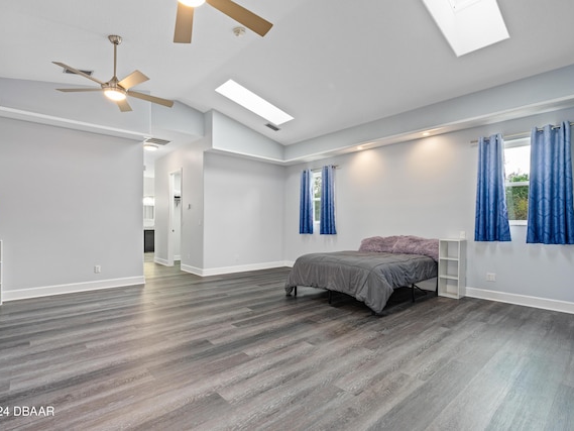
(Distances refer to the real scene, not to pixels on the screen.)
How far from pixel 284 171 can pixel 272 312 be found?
479cm

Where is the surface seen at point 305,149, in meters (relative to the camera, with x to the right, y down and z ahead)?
(0.41, -1.47, 7.02)

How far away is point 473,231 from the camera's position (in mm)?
4680

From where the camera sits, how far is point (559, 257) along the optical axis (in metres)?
3.91

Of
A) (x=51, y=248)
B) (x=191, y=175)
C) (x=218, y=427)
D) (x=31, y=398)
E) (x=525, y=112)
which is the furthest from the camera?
(x=191, y=175)

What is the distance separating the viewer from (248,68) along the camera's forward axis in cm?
482

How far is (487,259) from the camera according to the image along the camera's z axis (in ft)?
14.8

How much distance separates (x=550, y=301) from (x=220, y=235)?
18.7ft

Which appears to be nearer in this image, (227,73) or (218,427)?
(218,427)

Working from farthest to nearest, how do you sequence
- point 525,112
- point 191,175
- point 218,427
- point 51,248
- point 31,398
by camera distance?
point 191,175, point 51,248, point 525,112, point 31,398, point 218,427

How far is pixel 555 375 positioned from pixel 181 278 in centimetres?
579

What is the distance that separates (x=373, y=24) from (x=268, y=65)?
5.46 ft

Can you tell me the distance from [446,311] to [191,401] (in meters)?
3.28

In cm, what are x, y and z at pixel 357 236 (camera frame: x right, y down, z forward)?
(144, 43, 636)

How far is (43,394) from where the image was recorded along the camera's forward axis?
6.94 ft

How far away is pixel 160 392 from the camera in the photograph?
212 cm

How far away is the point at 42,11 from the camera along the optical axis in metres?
3.19

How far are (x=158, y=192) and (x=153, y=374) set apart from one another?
701 centimetres

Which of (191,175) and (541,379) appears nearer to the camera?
(541,379)

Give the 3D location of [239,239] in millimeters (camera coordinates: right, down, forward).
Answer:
(-1074, 549, 7186)

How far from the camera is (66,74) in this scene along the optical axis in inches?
176

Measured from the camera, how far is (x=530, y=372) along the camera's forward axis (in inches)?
92.2

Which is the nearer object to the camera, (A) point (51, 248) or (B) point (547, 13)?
(B) point (547, 13)
